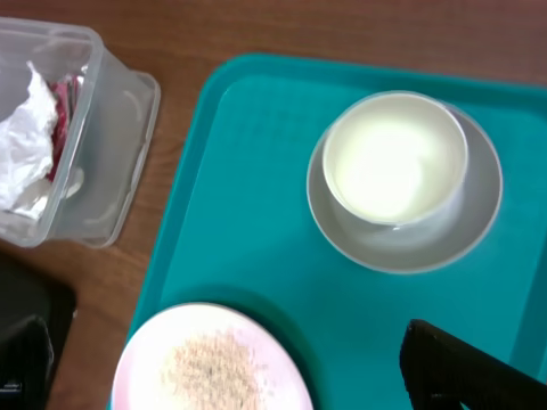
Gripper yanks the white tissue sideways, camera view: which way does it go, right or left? right
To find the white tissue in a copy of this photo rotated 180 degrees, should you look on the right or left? right
